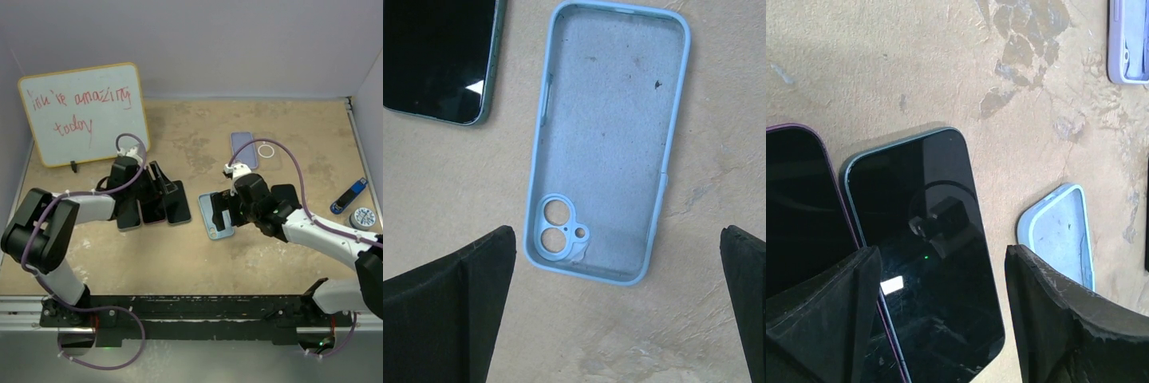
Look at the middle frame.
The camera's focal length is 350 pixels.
Q: Does the TCP fall short of the empty light-blue phone case at pixel (612,120) after 16 centimetres along its heading?
A: nope
